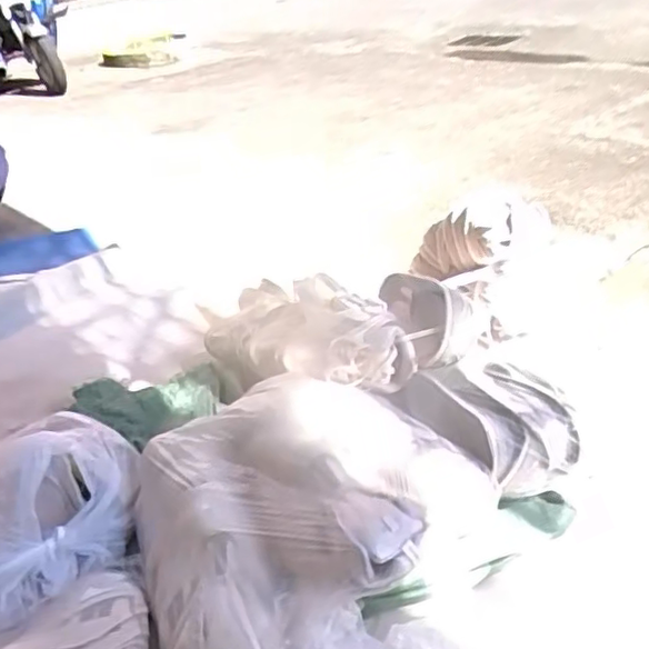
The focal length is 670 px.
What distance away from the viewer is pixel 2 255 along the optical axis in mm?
2102

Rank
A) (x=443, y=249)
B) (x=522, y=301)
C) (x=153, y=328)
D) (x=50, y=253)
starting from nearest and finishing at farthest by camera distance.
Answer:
(x=522, y=301), (x=443, y=249), (x=153, y=328), (x=50, y=253)

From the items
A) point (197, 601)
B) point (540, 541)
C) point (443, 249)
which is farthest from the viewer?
point (443, 249)

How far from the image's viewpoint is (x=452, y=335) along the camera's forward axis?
1102 millimetres

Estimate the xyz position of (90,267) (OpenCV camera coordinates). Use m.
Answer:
(-0.666, -0.163, 1.893)

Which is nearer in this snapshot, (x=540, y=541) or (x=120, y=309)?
(x=540, y=541)

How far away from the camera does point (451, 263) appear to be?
4.265ft

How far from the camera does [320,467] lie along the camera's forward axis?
866mm

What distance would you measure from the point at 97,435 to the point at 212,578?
10.17 inches

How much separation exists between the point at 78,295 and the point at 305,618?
133.5 cm

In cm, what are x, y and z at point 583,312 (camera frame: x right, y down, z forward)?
(46.1, -2.1, 118.1)

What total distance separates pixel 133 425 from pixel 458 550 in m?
0.632

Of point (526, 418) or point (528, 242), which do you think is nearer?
point (526, 418)

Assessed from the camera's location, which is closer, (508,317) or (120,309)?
(508,317)

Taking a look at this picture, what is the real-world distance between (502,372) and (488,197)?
426 mm

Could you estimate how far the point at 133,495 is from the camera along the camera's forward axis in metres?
1.004

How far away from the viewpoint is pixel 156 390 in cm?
129.1

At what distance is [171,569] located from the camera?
2.660ft

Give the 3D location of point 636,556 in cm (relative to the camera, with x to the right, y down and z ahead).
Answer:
(44.3, 32.9, 94.6)

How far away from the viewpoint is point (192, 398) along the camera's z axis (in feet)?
4.226

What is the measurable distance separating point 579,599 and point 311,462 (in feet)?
1.406

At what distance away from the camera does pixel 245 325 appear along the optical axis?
4.373ft

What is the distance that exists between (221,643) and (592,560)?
543 millimetres
